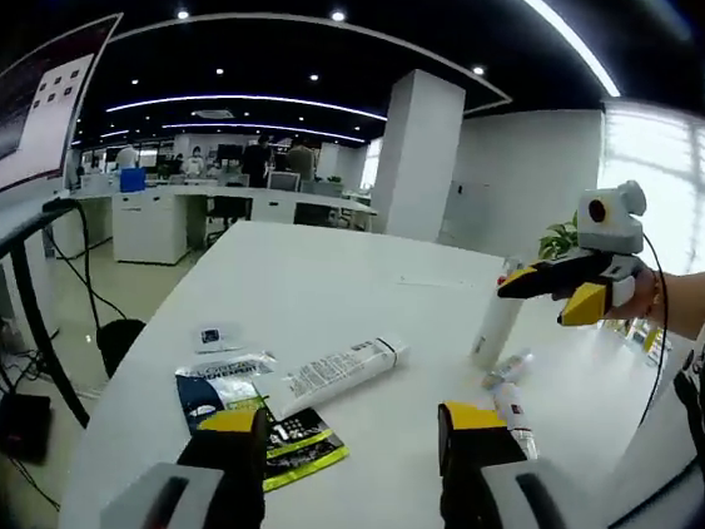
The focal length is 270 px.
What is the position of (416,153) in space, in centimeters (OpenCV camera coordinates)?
(68.9, -121.0, 264.1)

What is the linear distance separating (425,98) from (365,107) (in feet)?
6.578

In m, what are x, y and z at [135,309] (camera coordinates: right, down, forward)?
(-1.486, 0.268, 1.346)

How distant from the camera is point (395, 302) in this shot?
1.631ft

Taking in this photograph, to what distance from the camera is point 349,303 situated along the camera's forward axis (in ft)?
1.501

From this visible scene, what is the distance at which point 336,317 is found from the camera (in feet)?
1.322

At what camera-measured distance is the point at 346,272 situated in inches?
24.15

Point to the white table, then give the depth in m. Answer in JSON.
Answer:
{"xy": [349, 283], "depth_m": 0.550}

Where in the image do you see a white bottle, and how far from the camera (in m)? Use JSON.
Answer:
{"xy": [496, 326], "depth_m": 0.310}

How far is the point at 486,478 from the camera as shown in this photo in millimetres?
49

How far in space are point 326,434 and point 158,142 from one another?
6264 millimetres

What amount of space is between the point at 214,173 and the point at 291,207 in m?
2.512

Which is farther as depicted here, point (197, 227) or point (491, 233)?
point (491, 233)

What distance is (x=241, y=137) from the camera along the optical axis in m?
4.971

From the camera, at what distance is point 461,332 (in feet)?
1.381

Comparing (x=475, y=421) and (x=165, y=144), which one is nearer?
(x=475, y=421)

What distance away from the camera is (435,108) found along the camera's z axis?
2.494 meters

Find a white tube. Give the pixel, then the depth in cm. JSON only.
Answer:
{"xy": [342, 370], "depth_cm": 25.1}

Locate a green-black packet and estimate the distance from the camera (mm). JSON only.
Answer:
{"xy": [299, 445], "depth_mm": 176}

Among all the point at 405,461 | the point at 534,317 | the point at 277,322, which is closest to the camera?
the point at 405,461

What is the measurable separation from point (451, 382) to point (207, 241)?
127.01 inches

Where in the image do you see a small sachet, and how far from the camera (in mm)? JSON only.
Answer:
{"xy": [214, 337], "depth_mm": 290}
